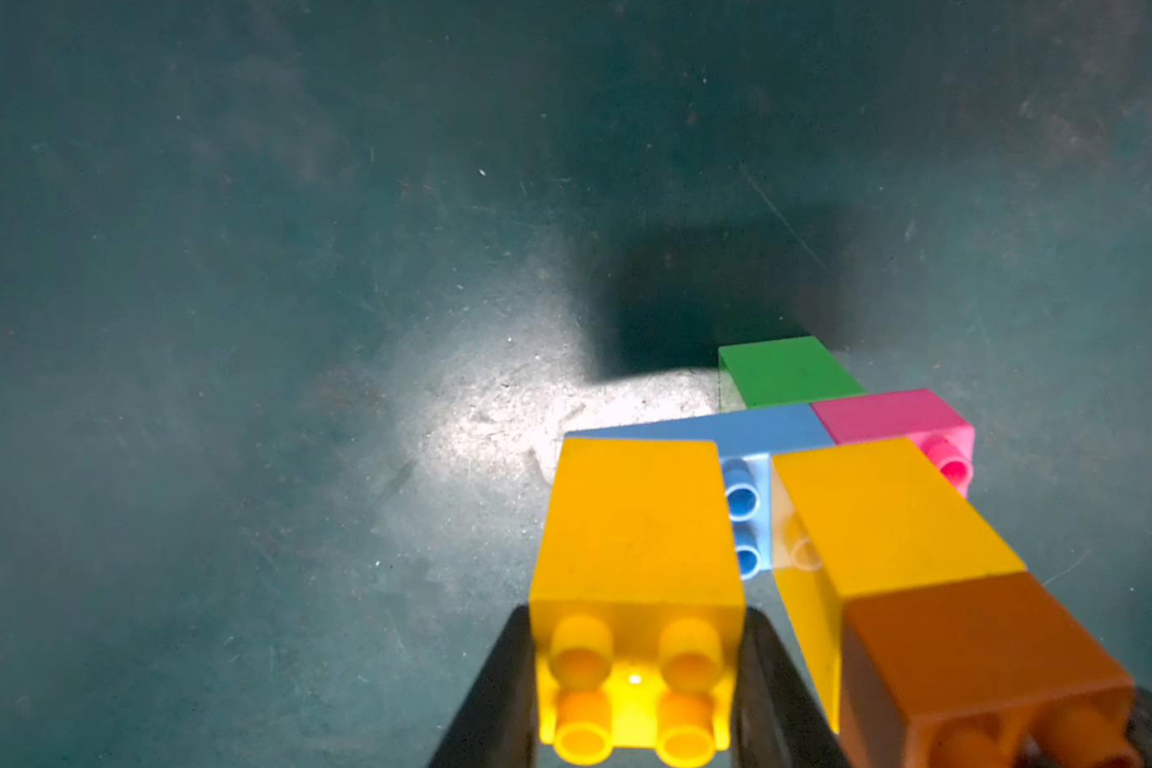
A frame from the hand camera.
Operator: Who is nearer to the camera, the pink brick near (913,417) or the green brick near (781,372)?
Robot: the pink brick
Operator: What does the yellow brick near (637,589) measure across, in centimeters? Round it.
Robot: 3 cm
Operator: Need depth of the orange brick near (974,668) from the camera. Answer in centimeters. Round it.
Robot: 8 cm
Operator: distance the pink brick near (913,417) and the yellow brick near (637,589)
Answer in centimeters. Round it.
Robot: 8 cm
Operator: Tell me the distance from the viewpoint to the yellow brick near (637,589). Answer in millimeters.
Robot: 83 mm
